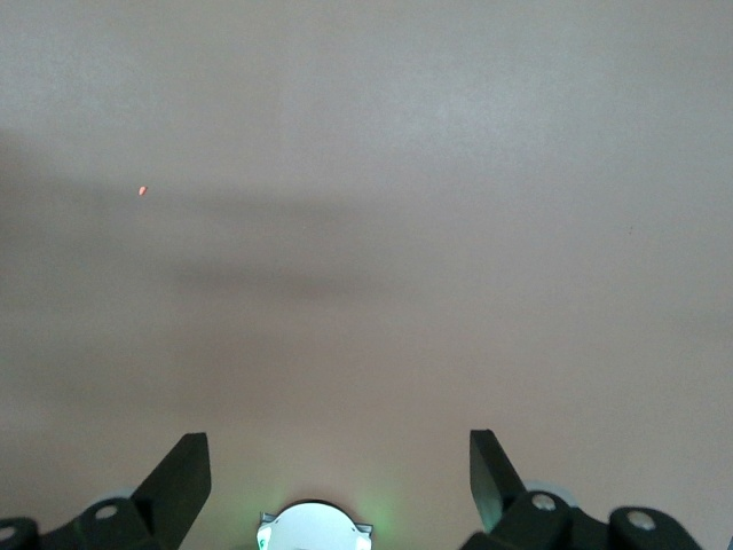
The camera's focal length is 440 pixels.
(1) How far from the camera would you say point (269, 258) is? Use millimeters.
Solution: 620 millimeters
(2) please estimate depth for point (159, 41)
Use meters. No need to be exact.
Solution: 0.55 meters
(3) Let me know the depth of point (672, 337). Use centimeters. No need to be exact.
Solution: 63 centimeters
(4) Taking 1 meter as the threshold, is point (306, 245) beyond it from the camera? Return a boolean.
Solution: false
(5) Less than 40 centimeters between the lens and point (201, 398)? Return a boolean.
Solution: false
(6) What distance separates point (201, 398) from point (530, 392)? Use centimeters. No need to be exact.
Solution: 51 centimeters
